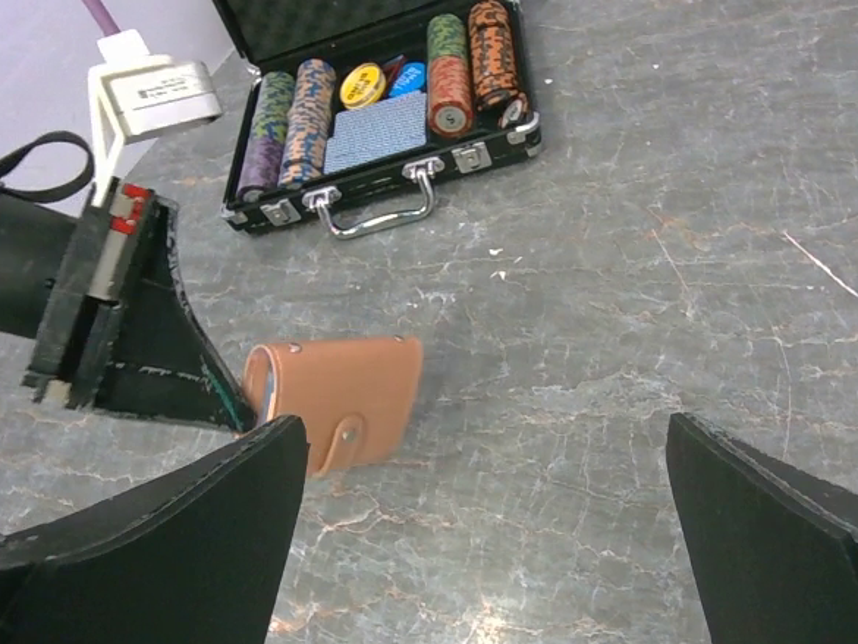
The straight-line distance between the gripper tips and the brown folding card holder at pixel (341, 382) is 20.6cm.
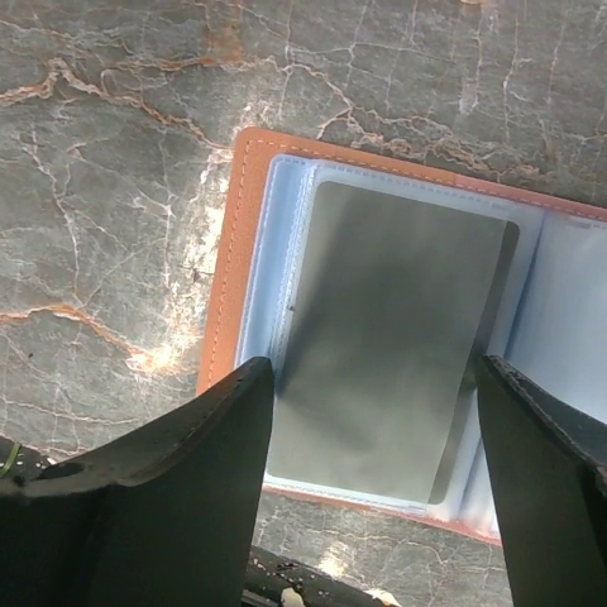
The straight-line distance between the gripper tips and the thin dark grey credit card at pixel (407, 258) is 3.1cm.
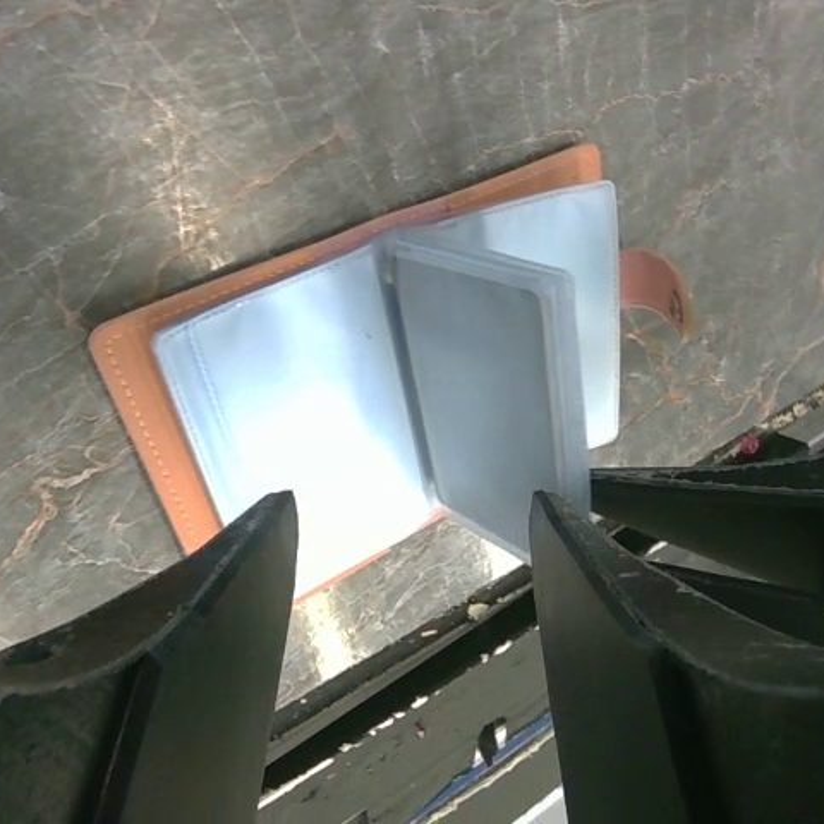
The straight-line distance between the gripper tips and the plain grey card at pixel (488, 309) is 5.2cm.
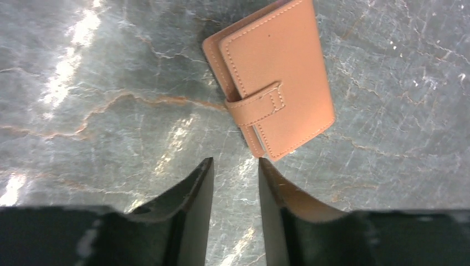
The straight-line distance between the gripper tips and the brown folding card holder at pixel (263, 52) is 7.2cm.
